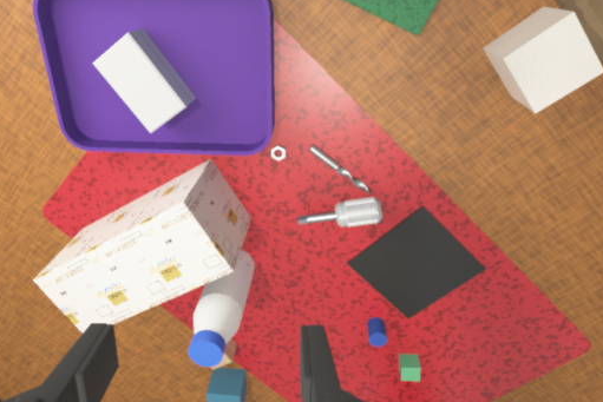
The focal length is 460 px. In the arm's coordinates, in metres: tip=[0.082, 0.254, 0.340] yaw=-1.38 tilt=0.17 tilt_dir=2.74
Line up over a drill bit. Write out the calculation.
Drill bit: pixel (336, 167)
Going straight down, the gripper lands at: (287, 105)
Error right in the picture ≈ 0.047 m
Error up in the picture ≈ -0.056 m
Picture right, in the arm's axes = (cos(yaw), sin(yaw)) = (cos(-1.38), sin(-1.38)) = (0.190, -0.982)
Picture up, in the arm's axes = (-sin(yaw), cos(yaw)) = (0.982, 0.190)
Move = error right * picture right + error up * picture up = 0.047 * (0.190, -0.982) + (-0.056) * (0.982, 0.190) = (-0.046, -0.057) m
New position = tip + move = (0.082, 0.254) + (-0.046, -0.057) = (0.036, 0.197) m
Distance to move = sqrt((-0.046)^2 + (-0.057)^2) = 0.073 m
Lined up already (within 0.02 m)? 0.073 >= 0.02, so no
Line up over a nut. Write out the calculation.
Nut: pixel (276, 156)
Going straight down, the gripper lands at: (287, 105)
Error right in the picture ≈ -0.010 m
Error up in the picture ≈ -0.049 m
Picture right, in the arm's axes = (cos(yaw), sin(yaw)) = (cos(-1.38), sin(-1.38)) = (0.190, -0.982)
Picture up, in the arm's axes = (-sin(yaw), cos(yaw)) = (0.982, 0.190)
Move = error right * picture right + error up * picture up = -0.010 * (0.190, -0.982) + (-0.049) * (0.982, 0.190) = (-0.050, 0.001) m
New position = tip + move = (0.082, 0.254) + (-0.050, 0.001) = (0.032, 0.255) m
Distance to move = sqrt((-0.050)^2 + 0.001^2) = 0.050 m
Lined up already (within 0.02 m)? 0.050 >= 0.02, so no
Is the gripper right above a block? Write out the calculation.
Block: pixel (144, 79)
Going straight down, the gripper lands at: (287, 105)
Error right in the picture ≈ -0.118 m
Error up in the picture ≈ 0.029 m
Picture right, in the arm's axes = (cos(yaw), sin(yaw)) = (cos(-1.38), sin(-1.38)) = (0.190, -0.982)
Picture up, in the arm's axes = (-sin(yaw), cos(yaw)) = (0.982, 0.190)
Move = error right * picture right + error up * picture up = -0.118 * (0.190, -0.982) + 0.029 * (0.982, 0.190) = (0.006, 0.121) m
New position = tip + move = (0.082, 0.254) + (0.006, 0.121) = (0.088, 0.375) m
Distance to move = sqrt(0.006^2 + 0.121^2) = 0.121 m
Lined up (within 0.02 m)? 0.121 >= 0.02, so no
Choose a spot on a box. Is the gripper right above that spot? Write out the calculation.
Box: pixel (149, 250)
Going straight down, the gripper lands at: (287, 105)
Error right in the picture ≈ -0.110 m
Error up in the picture ≈ -0.103 m
Picture right, in the arm's axes = (cos(yaw), sin(yaw)) = (cos(-1.38), sin(-1.38)) = (0.190, -0.982)
Picture up, in the arm's axes = (-sin(yaw), cos(yaw)) = (0.982, 0.190)
Move = error right * picture right + error up * picture up = -0.110 * (0.190, -0.982) + (-0.103) * (0.982, 0.190) = (-0.122, 0.088) m
New position = tip + move = (0.082, 0.254) + (-0.122, 0.088) = (-0.040, 0.342) m
Distance to move = sqrt((-0.122)^2 + 0.088^2) = 0.150 m
Lined up (within 0.02 m)? 0.150 >= 0.02, so no
